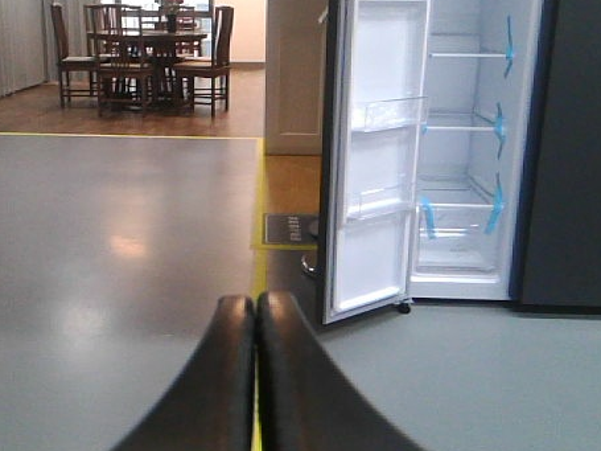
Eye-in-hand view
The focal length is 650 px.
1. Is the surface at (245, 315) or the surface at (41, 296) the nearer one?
the surface at (245, 315)
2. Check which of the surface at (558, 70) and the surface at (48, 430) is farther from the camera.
the surface at (558, 70)
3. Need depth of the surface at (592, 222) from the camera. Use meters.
2.20 metres
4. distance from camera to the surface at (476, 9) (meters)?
2.50 metres
